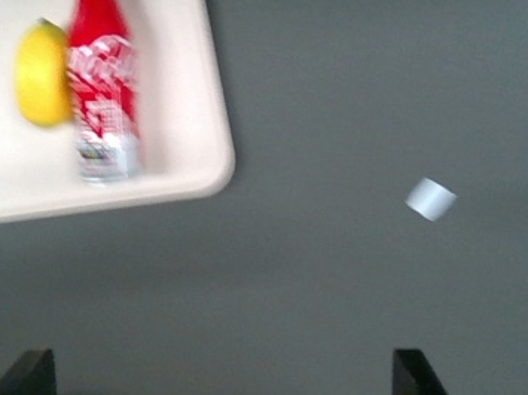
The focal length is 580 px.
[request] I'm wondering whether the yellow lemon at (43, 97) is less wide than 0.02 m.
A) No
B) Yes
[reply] A
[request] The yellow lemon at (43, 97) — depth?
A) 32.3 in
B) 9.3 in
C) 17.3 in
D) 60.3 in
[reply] C
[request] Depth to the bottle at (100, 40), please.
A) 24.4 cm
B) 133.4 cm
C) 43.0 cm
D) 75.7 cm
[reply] C
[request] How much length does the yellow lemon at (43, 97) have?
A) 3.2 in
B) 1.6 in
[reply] A
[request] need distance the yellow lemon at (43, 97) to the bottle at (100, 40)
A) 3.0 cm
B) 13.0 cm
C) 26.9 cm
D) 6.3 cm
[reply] D
